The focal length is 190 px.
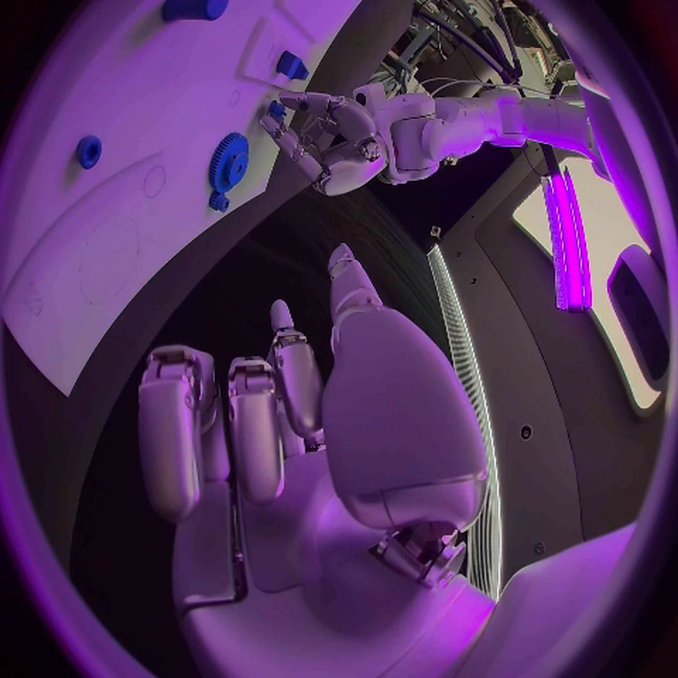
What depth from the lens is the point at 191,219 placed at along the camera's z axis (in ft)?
0.540

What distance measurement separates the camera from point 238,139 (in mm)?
148

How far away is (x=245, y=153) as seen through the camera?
16.6 cm

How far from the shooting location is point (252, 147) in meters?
0.196

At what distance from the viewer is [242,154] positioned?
0.164 metres

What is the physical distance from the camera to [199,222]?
0.182 m
